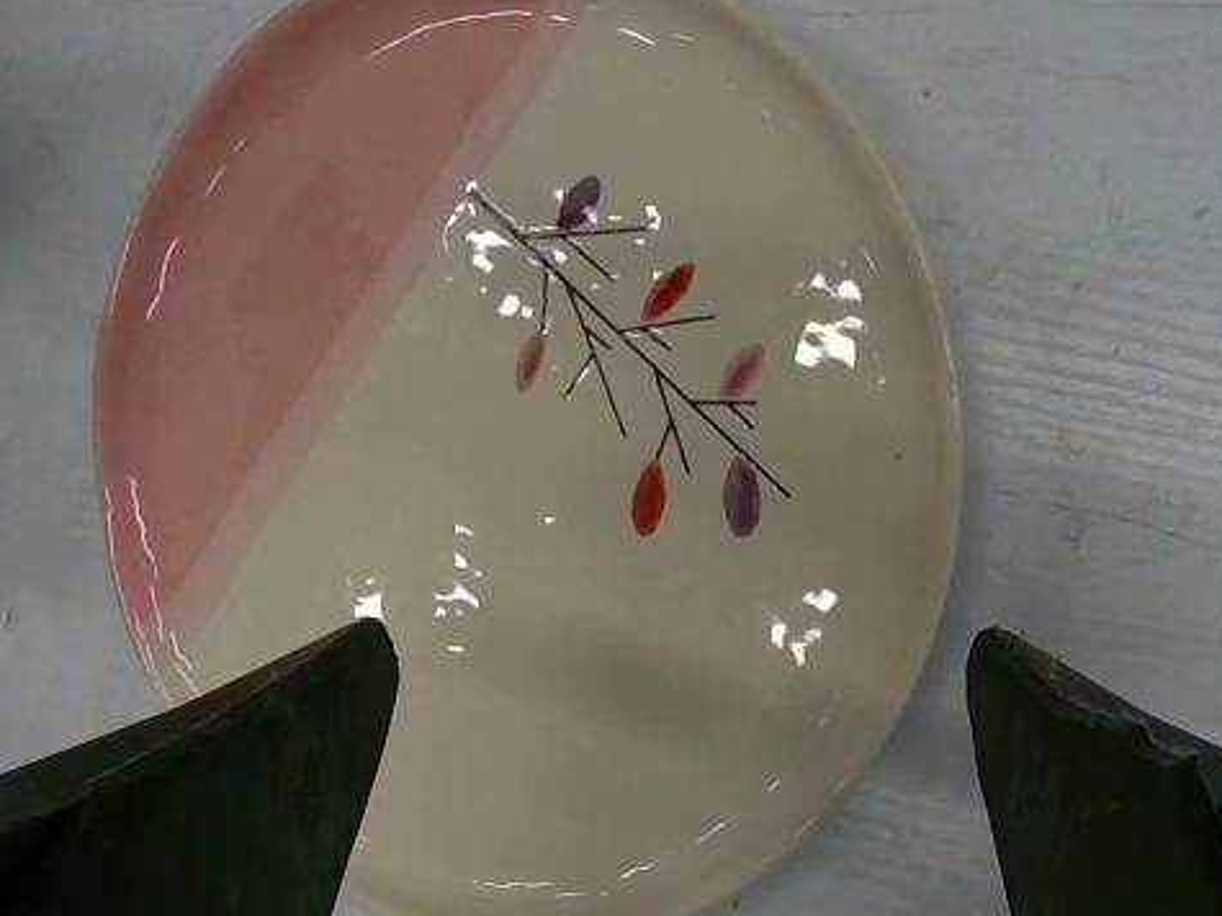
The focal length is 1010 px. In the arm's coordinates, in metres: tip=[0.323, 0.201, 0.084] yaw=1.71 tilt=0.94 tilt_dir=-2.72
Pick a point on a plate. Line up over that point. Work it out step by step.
Plate: pixel (523, 343)
Where the gripper would land: (780, 626)
Offset right in the picture: about -0.055 m
Offset up in the picture: about 0.058 m
Picture right, in the arm's axes = (cos(yaw), sin(yaw)) = (cos(1.71), sin(1.71)) = (-0.139, 0.990)
Picture up, in the arm's axes = (-sin(yaw), cos(yaw)) = (-0.990, -0.139)
Move = offset right * picture right + offset up * picture up = -0.055 * (-0.139, 0.990) + 0.058 * (-0.990, -0.139) = (-0.050, -0.063) m
Target = tip + move = (0.323, 0.201) + (-0.050, -0.063) = (0.273, 0.138) m
Distance to move = sqrt((-0.050)^2 + (-0.063)^2) = 0.080 m
Lined up to begin with (within 0.02 m)? 0.080 >= 0.02, so no
